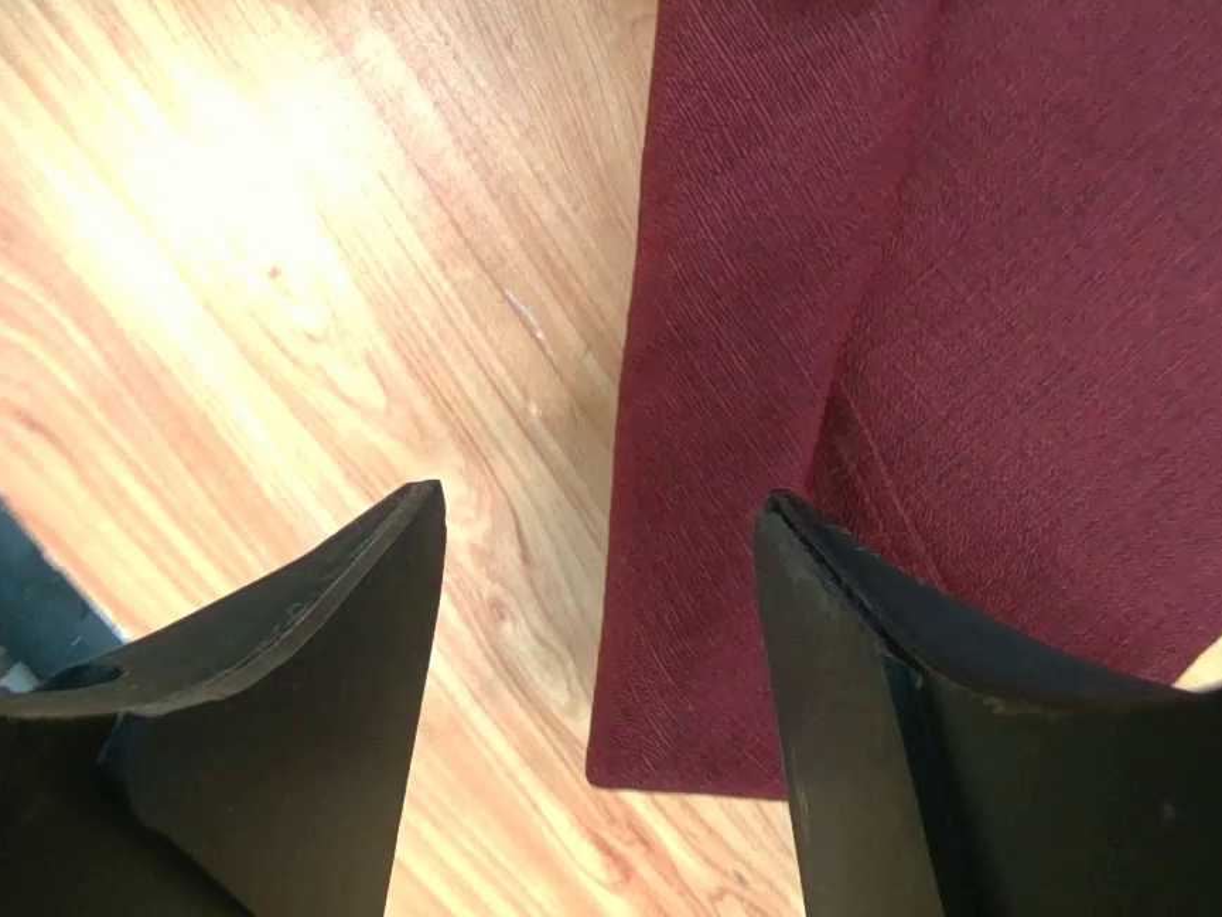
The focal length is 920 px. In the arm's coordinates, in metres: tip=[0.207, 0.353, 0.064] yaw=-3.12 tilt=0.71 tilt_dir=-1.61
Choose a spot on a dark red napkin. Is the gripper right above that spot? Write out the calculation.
Dark red napkin: pixel (1078, 278)
Spot straight below the gripper: (584, 444)
Offset right in the image ≈ 0.106 m
Offset up in the image ≈ 0.035 m
Image right, in the arm's axes = (cos(yaw), sin(yaw)) = (cos(-3.12), sin(-3.12)) = (-1.000, -0.022)
Image up, in the arm's axes = (-sin(yaw), cos(yaw)) = (0.022, -1.000)
Move = offset right * image right + offset up * image up = 0.106 * (-1.000, -0.022) + 0.035 * (0.022, -1.000) = (-0.105, -0.037) m
Target = tip + move = (0.207, 0.353) + (-0.105, -0.037) = (0.102, 0.316) m
Distance to move = sqrt((-0.105)^2 + (-0.037)^2) = 0.111 m
Lined up (within 0.02 m)? 0.111 >= 0.02, so no
